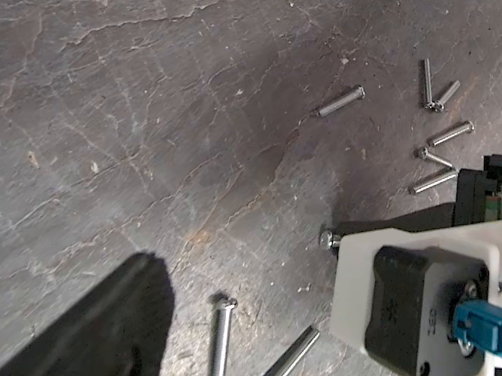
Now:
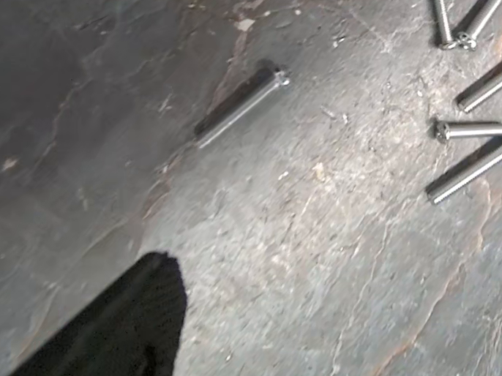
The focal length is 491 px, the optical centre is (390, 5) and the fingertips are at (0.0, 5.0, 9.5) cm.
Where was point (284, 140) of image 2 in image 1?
[351, 128]
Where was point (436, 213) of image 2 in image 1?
[412, 202]
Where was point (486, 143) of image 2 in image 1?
[440, 168]
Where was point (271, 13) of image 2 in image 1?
[356, 59]
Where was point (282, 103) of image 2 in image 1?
[354, 107]
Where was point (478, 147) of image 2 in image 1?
[437, 170]
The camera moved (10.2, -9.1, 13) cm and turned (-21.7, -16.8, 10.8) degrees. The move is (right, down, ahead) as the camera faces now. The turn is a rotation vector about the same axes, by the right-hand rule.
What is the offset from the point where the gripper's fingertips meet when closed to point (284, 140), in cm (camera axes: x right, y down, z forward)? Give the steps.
Same point in image 1: (351, 128)
Lens distortion: small
With the camera's turn undone = (351, 128) rotated by (21.7, 16.8, -10.8) degrees = (503, -69)
Shift in x = 503 - 284 = 219 px
Pixels from centre = 503 - 390 = 113 px
Depth = (focal length * move right - pixels from centre * move ahead) / shift = (491 * 10.2 - 113 * 13) / 219 = (5008.2 - 1469) / 219 = 3539.2 / 219 = 16.2 cm
Right of the camera: about -3.5 cm
Down from the camera: about 4.2 cm
From the fingertips = (right, down, depth) - fingertips = (-3.5, 4.2, 16.2) - (0.0, 5.0, 9.5) = (-3.5, -0.8, 6.7) cm
Is that point where the fingertips would close? no
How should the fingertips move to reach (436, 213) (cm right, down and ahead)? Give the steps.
Same point in image 1: (412, 202)
Lens distortion: small
With the camera's turn undone = (412, 202) rotated by (21.7, 16.8, -10.8) degrees = (576, -9)
Shift in y = -9 - 213 = -222 px
Pixels from centre = -9 - 5 = -14 px
Depth = (focal length * move down - pixels from centre * move ahead) / shift = (491 * (-9.1) - (-14) * 13) / (-222) = (-4468.1 - (-182)) / (-222) = -4286.1 / (-222) = 19.3 cm
Right of the camera: about 1.8 cm
Down from the camera: about 7.7 cm
From the fingertips = (right, down, depth) - fingertips = (1.8, 7.7, 19.3) - (0.0, 5.0, 9.5) = (1.8, 2.7, 9.8) cm
Is that point where the fingertips would close? no
